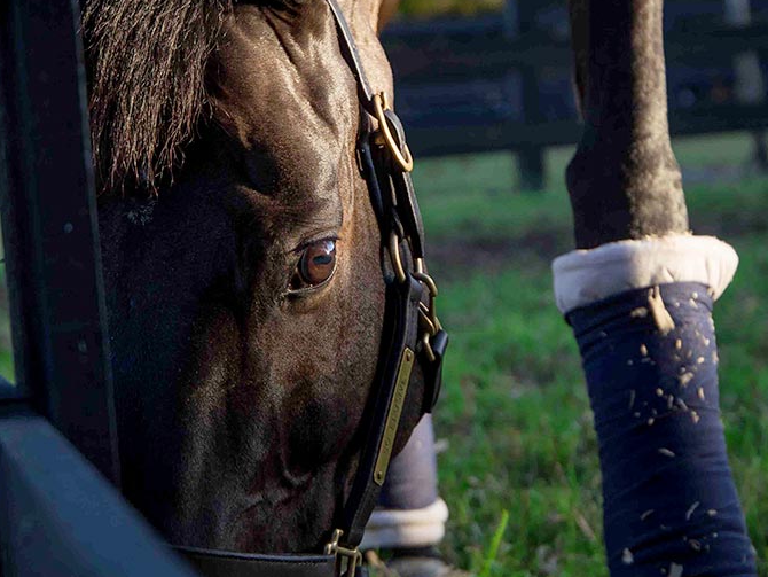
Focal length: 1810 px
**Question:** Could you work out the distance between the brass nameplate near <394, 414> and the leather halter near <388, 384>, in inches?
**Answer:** 0.9

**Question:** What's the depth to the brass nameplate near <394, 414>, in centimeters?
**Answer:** 138.2

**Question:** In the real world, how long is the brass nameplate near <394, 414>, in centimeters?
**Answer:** 10.6

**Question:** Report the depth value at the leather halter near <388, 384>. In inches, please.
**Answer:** 54.3

